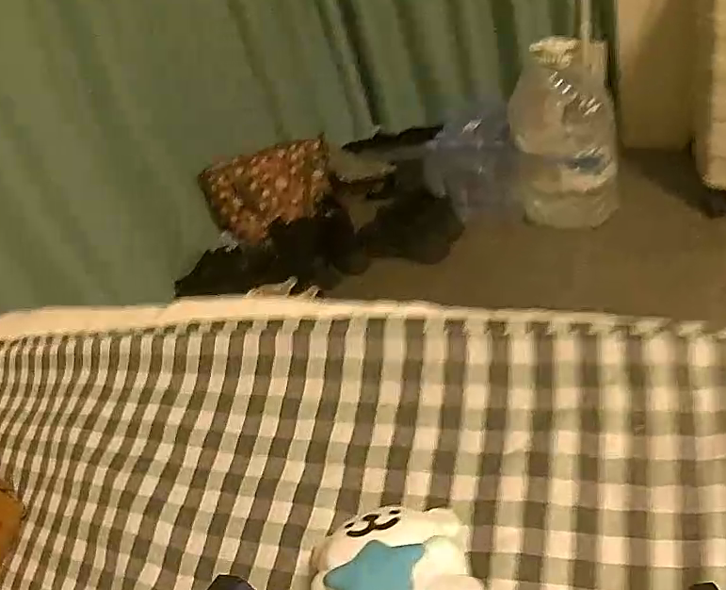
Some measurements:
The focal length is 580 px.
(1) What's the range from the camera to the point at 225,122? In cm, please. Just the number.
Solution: 151.3
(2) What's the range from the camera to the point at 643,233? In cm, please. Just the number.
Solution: 124.7
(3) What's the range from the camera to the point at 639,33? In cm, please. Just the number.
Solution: 139.4
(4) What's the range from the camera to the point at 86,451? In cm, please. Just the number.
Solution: 27.9
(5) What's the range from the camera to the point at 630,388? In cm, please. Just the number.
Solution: 20.1
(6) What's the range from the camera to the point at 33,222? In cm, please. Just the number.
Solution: 95.3
